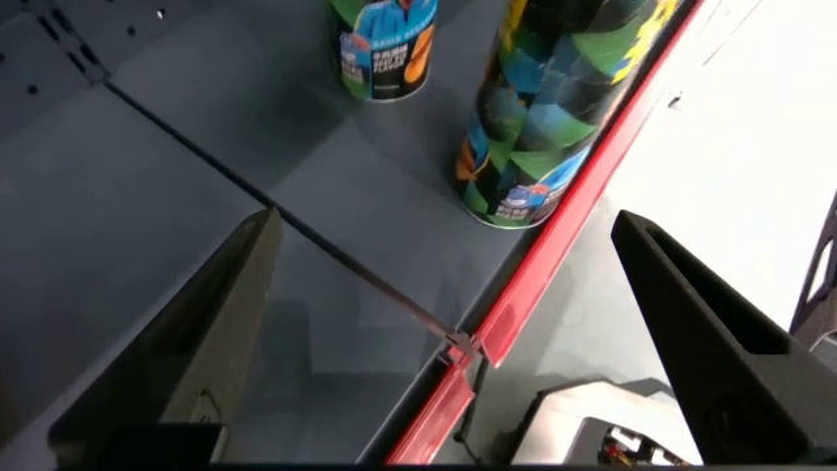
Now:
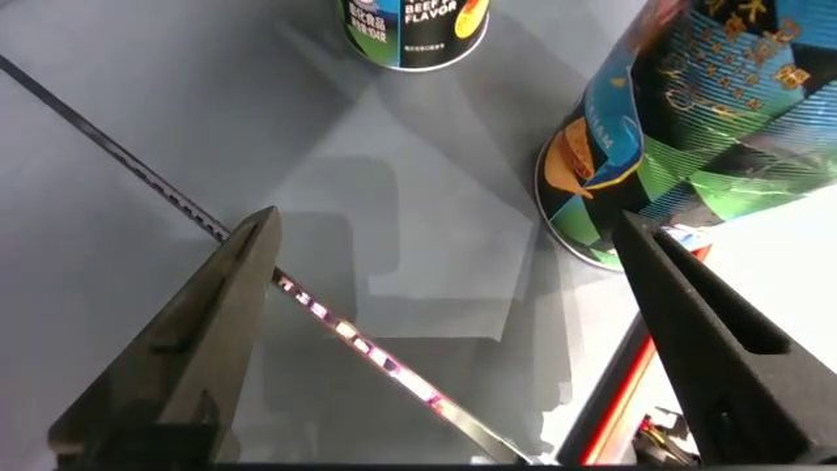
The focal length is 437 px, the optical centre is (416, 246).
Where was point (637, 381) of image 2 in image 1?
[510, 294]
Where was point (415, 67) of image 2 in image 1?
[381, 99]
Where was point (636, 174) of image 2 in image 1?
[490, 159]
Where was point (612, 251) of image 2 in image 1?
[499, 216]
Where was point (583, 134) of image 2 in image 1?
[467, 142]
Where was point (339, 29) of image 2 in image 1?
[332, 78]
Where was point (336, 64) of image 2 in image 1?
[329, 99]
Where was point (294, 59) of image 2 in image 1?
[302, 95]
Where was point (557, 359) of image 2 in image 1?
[460, 279]
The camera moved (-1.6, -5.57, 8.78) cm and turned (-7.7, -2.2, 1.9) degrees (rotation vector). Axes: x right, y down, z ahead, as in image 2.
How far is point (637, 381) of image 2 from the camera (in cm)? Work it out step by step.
Match in image 1: (510, 294)
Lens distortion: small
With the camera's turn undone = (510, 294) rotated by (7.7, 2.2, -1.9) degrees = (528, 232)
Disparity in y = 232 - 381 = -149 px
Pixels from centre = 232 - 246 = -14 px
Depth = (focal length · move down - pixels from centre · move ahead) / disparity = (437 · (-5.57) - (-14) · 8.78) / (-149) = (-2434.09 - (-122.92)) / (-149) = -2311.17 / (-149) = 15.5 cm
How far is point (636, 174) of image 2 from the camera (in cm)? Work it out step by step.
Match in image 1: (490, 159)
Lens distortion: small
With the camera's turn undone = (490, 159) rotated by (7.7, 2.2, -1.9) degrees = (506, 92)
Disparity in x = 506 - 636 = -130 px
Pixels from centre = 506 - 416 = 90 px
Depth = (focal length · move right - pixels from centre · move ahead) / disparity = (437 · (-1.6) - 90 · 8.78) / (-130) = (-699.2 - 790.2) / (-130) = -1489.4 / (-130) = 11.5 cm
